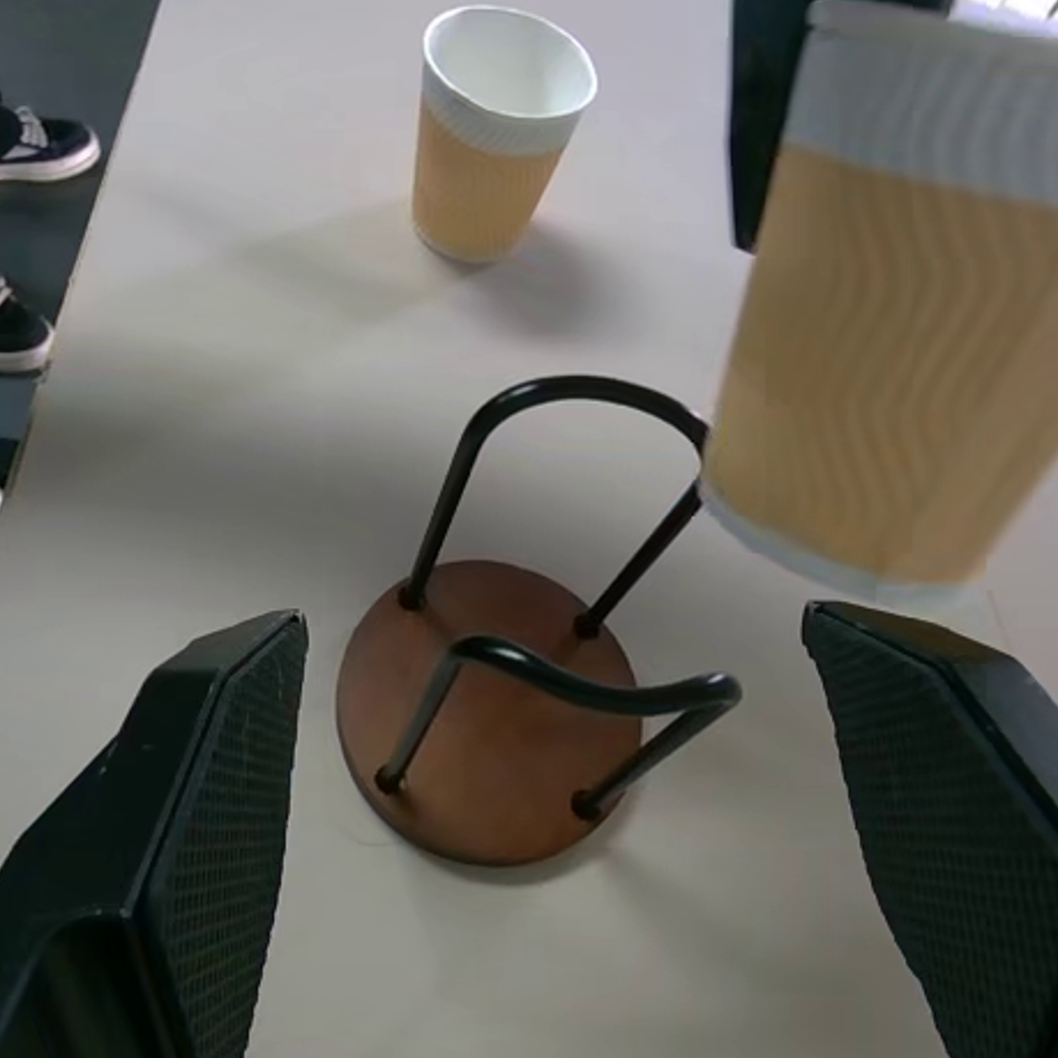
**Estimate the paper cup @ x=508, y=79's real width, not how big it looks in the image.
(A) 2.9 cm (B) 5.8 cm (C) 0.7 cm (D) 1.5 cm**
(B)

